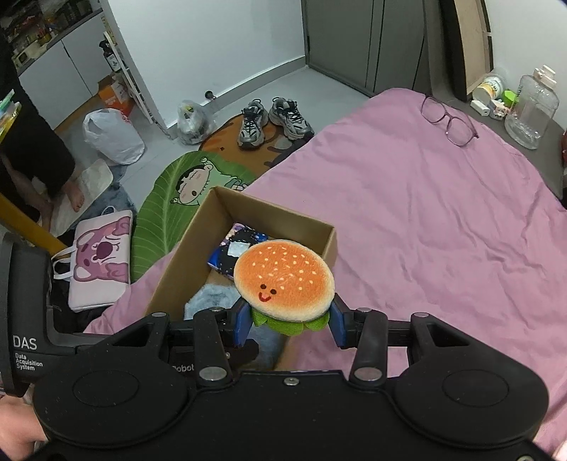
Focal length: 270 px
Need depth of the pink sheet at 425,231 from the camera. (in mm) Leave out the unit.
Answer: 354
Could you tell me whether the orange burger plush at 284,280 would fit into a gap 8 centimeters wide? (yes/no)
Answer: Yes
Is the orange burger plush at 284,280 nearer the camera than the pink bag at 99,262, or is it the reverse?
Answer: orange burger plush
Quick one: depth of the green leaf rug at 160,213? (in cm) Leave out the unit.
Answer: 97.8
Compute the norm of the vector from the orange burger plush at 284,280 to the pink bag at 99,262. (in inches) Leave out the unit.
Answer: 37.6
